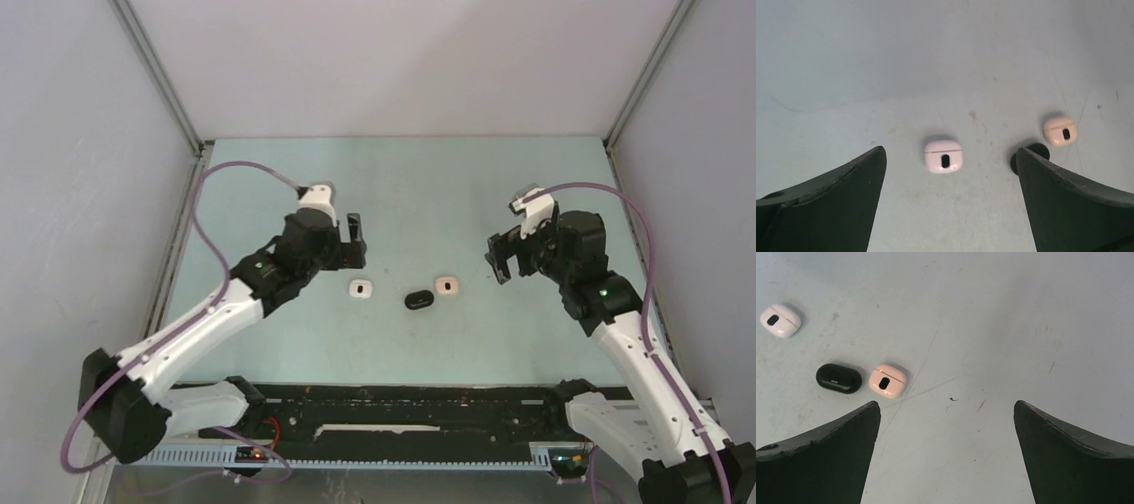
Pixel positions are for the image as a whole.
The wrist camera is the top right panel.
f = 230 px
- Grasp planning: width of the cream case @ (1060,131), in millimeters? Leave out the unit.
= 53
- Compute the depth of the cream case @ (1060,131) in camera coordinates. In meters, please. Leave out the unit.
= 0.351
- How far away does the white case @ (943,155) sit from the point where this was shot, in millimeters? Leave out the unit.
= 308
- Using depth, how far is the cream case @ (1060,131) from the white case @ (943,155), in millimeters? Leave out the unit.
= 189
